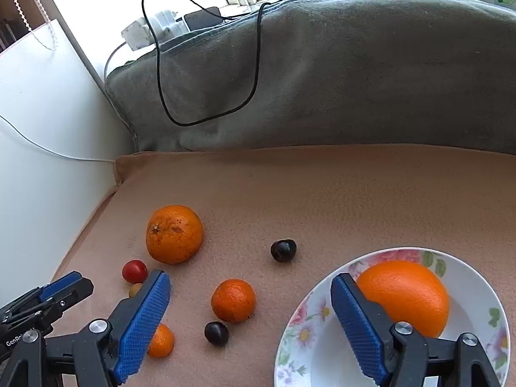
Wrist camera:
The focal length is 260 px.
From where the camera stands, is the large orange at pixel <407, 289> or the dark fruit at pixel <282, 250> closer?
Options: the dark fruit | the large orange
the large orange
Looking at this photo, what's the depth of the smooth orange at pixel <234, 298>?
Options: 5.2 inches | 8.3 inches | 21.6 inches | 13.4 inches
8.3 inches
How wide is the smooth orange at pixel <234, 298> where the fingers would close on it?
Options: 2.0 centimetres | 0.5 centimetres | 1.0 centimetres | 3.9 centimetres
3.9 centimetres
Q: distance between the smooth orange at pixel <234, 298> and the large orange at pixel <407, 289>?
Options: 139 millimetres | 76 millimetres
139 millimetres
